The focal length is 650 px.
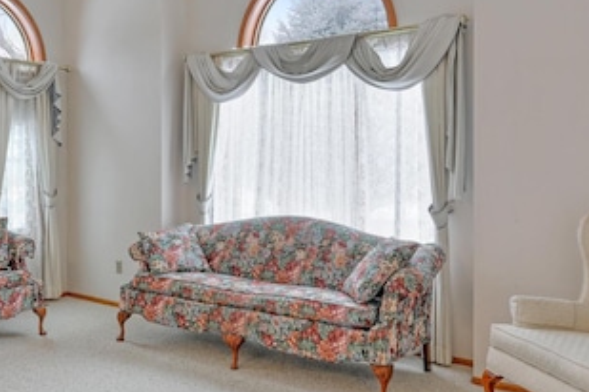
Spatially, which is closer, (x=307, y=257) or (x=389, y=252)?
(x=389, y=252)

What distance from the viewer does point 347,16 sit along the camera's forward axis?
5.13m

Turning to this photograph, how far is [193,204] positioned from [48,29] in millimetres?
2258

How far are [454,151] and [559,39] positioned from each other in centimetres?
93

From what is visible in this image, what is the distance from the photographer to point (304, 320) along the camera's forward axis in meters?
4.03

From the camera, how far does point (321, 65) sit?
496 centimetres

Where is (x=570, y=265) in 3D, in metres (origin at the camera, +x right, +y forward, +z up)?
(1.50, 4.00, -0.38)

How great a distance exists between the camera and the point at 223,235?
516cm

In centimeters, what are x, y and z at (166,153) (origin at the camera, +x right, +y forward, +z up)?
(-114, 571, 38)

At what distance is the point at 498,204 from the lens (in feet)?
13.6

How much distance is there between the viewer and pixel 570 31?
3.91 m

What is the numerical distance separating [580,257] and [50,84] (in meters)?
4.49

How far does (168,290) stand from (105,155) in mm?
1985

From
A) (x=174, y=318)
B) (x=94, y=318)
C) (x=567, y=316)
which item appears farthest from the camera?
(x=94, y=318)

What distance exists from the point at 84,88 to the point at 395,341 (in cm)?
394

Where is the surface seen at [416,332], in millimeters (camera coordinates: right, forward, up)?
(676, 4017, -783)

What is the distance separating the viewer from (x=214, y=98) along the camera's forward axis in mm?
5525

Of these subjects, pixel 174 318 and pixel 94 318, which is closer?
pixel 174 318

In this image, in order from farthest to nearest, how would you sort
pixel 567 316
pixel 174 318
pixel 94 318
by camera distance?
pixel 94 318, pixel 174 318, pixel 567 316

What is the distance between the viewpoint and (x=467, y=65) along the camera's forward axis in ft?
14.8

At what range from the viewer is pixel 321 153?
5.14 m

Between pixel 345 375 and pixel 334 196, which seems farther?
pixel 334 196

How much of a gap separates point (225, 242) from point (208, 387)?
4.67 feet
